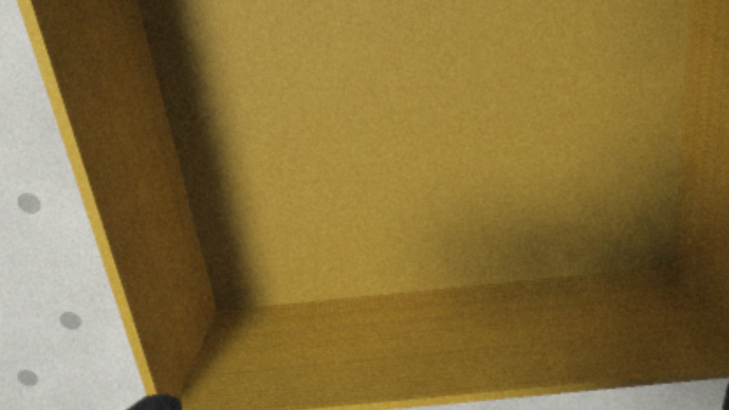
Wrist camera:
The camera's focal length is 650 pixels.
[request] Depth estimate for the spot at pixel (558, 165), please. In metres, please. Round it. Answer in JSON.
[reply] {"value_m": 0.22}
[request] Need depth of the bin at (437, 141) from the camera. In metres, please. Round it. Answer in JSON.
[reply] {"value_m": 0.22}
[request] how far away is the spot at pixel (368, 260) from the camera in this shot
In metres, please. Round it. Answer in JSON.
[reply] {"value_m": 0.24}
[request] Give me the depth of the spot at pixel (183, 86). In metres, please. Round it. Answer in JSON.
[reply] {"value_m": 0.21}
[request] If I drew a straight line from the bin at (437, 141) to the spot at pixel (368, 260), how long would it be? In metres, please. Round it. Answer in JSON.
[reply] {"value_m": 0.05}
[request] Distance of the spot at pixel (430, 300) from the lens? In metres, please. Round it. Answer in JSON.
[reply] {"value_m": 0.24}
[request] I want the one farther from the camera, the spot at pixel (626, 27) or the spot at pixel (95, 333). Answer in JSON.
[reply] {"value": "spot at pixel (95, 333)"}
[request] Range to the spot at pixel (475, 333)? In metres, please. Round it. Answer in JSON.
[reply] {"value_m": 0.21}
